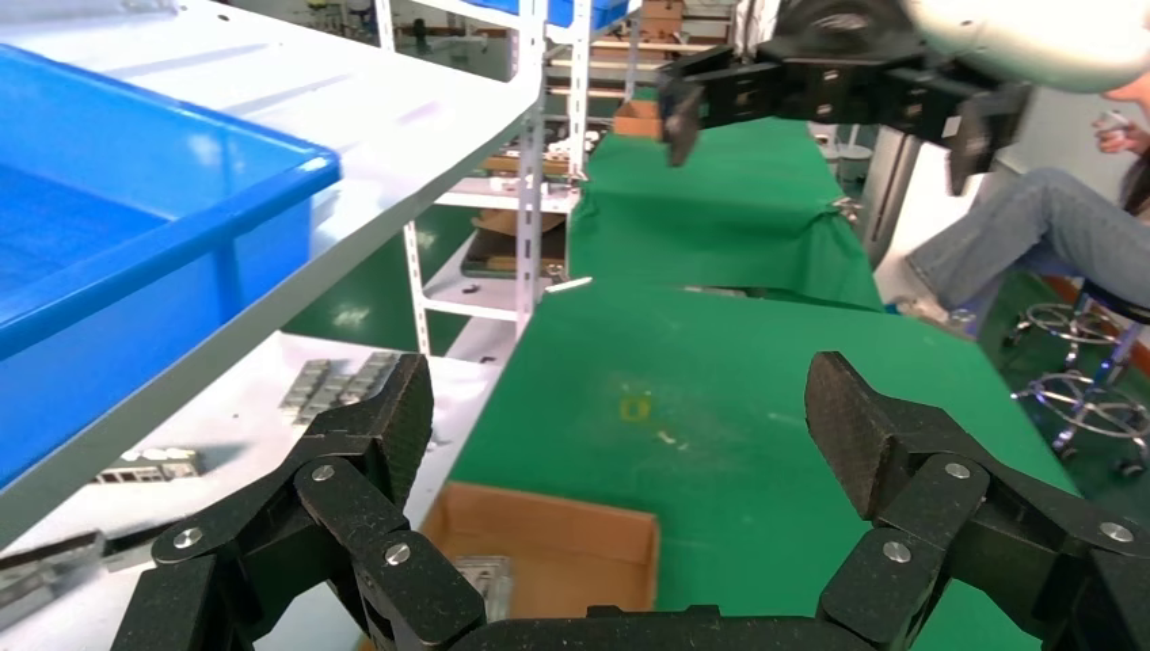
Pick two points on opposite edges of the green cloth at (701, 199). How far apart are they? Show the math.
Actual size ≈ 58.1 cm
Edges: (584, 187), (837, 215)
Size in pixels = √((837 - 584)² + (215 - 187)²) = 255 px
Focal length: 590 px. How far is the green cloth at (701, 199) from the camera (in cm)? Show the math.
Depth = focal length · actual size / size in pixels = 590 · 58.1 / 255 = 134.4 cm
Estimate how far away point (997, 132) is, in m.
0.22
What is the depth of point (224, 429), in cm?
78.9
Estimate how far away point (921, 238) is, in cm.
181.0
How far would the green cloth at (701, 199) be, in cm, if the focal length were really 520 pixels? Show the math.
Depth = focal length · actual size / size in pixels = 520 · 58.1 / 255 = 118.5 cm
